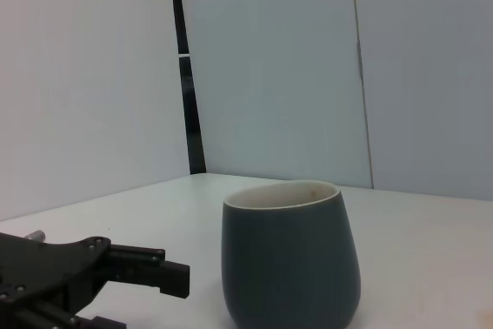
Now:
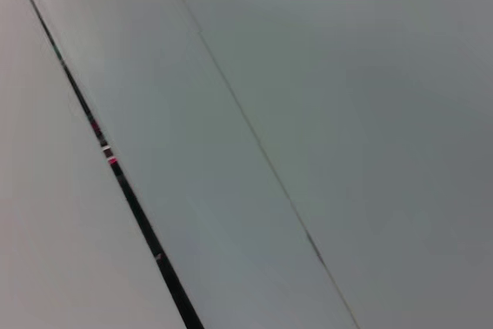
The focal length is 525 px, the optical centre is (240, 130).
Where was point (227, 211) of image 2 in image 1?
[280, 13]
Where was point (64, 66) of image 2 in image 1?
out of view
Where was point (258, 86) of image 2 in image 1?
out of view
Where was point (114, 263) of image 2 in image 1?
[144, 34]
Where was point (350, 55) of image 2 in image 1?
out of view
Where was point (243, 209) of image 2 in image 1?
[300, 12]
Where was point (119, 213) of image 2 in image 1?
out of view
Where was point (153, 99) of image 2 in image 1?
out of view
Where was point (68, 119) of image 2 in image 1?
out of view
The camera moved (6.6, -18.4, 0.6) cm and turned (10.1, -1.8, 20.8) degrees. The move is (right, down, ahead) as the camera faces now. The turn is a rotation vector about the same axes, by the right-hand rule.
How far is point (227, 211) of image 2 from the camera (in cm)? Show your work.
Same point in image 1: (280, 13)
Lens distortion: small
With the camera's turn undone = (280, 13) rotated by (-10.1, 1.8, -20.8) degrees = (268, 96)
Disparity in y = 96 - 211 = -115 px
Pixels from centre = 96 - 130 = -34 px
Depth = (focal length * move down - pixels from centre * move ahead) / disparity = (525 * (-18.4) - (-34) * 0.6) / (-115) = (-9660 - (-20.4)) / (-115) = -9639.6 / (-115) = 83.8 cm
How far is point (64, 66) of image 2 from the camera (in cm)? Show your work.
Same point in image 1: out of view, so can't triangulate
Depth ≈ 108.2 cm
